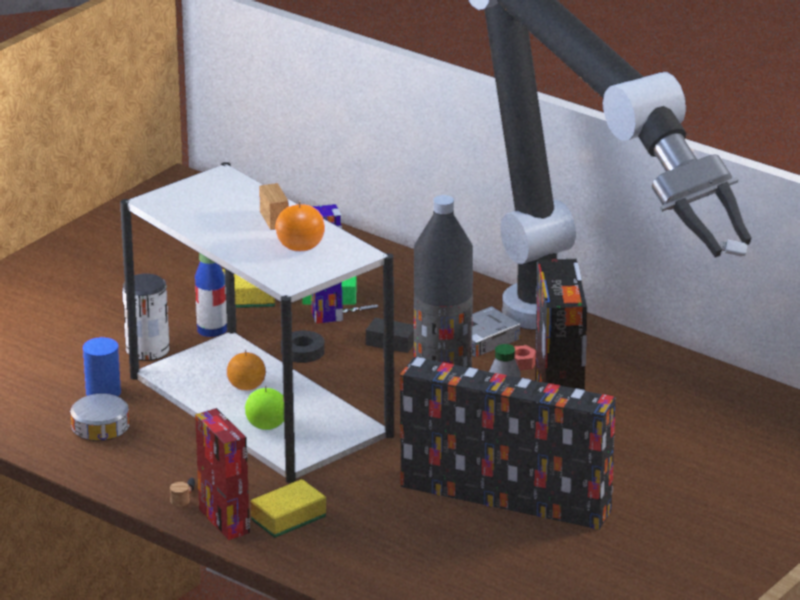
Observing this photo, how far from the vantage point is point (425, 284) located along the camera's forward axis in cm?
452.0

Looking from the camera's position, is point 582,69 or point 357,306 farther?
point 357,306

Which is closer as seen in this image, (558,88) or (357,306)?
(357,306)

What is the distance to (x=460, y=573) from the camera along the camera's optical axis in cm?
419.4

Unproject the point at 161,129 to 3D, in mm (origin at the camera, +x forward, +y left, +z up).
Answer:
(5220, 409, 292)

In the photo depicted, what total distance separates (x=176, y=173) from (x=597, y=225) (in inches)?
32.68

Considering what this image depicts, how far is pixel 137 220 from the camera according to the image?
5.10 m

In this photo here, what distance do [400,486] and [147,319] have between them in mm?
529

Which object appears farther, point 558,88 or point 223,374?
point 558,88

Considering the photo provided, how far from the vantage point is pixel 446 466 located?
4335 millimetres

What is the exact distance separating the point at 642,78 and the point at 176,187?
0.72m

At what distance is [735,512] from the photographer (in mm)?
4323

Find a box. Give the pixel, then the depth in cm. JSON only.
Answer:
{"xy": [560, 324], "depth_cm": 442.0}

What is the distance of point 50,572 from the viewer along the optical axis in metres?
5.35

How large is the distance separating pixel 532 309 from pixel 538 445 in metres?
0.54

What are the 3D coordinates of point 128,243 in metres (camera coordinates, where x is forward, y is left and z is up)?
(4.532, 0.404, 0.084)

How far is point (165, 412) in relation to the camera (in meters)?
4.57

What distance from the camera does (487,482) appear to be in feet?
14.18
